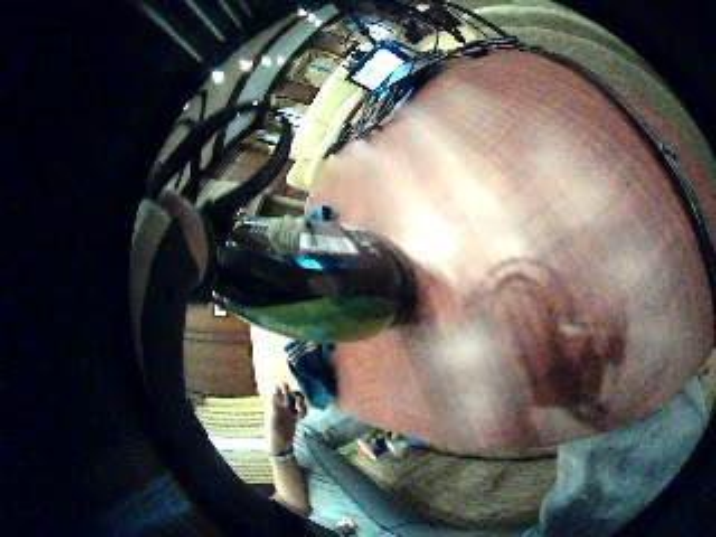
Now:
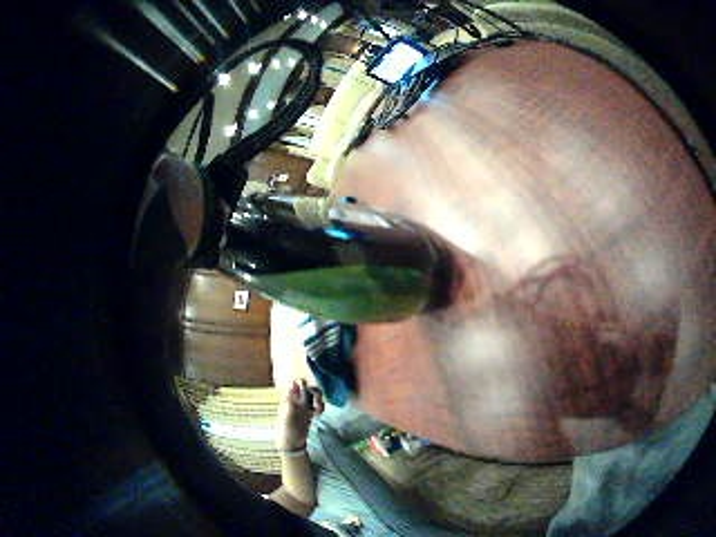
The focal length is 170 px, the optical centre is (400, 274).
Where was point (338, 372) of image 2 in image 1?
[319, 375]
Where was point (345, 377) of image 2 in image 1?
[325, 379]
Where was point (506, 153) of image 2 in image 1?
[474, 163]
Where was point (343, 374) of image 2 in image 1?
[323, 377]
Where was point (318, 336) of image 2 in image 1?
[298, 342]
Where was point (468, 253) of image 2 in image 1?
[434, 261]
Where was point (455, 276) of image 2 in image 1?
[423, 281]
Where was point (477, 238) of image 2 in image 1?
[440, 247]
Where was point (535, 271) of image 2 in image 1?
[494, 275]
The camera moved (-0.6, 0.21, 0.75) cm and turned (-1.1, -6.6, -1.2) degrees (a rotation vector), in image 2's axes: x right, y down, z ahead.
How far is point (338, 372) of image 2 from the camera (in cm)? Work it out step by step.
Same point in image 1: (319, 375)
Lens distortion: too large to triangulate
Estimated depth ≈ 20.5 cm
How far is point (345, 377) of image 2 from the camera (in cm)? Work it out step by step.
Same point in image 1: (325, 379)
Lens distortion: too large to triangulate
Estimated depth ≈ 21.0 cm
